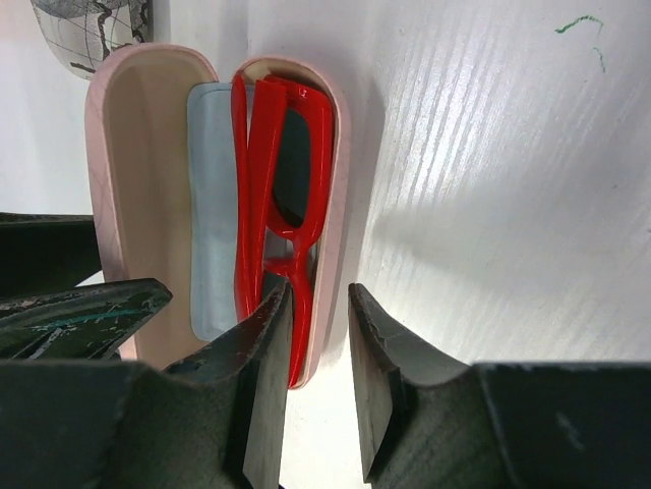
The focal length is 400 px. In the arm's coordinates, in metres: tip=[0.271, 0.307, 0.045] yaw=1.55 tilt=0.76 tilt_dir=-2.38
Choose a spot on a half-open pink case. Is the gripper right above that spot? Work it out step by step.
Half-open pink case: pixel (136, 102)
Going straight down, the gripper lands at: (363, 260)
Gap right in the image ~ -0.055 m
Gap up in the image ~ 0.067 m
Image right, in the arm's axes = (cos(yaw), sin(yaw)) = (cos(1.55), sin(1.55)) = (0.021, 1.000)
Image up, in the arm's axes = (-sin(yaw), cos(yaw)) = (-1.000, 0.021)
Move = gap right * image right + gap up * image up = -0.055 * (0.021, 1.000) + 0.067 * (-1.000, 0.021) = (-0.068, -0.054) m
Target = tip + move = (0.271, 0.307) + (-0.068, -0.054) = (0.203, 0.253) m
Distance to move = sqrt((-0.068)**2 + (-0.054)**2) = 0.087 m
Lined up (within 0.02 m)? 0.087 >= 0.02, so no
